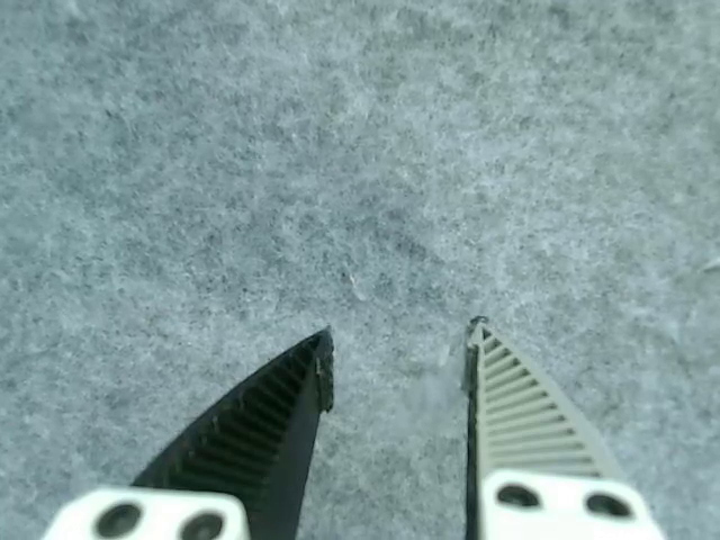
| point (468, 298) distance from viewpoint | 13.6 centimetres. |
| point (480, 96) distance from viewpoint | 12.9 centimetres. |
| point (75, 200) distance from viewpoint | 14.1 centimetres. |
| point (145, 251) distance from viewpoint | 14.2 centimetres. |
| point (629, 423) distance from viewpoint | 13.7 centimetres. |
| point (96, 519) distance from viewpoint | 6.6 centimetres. |
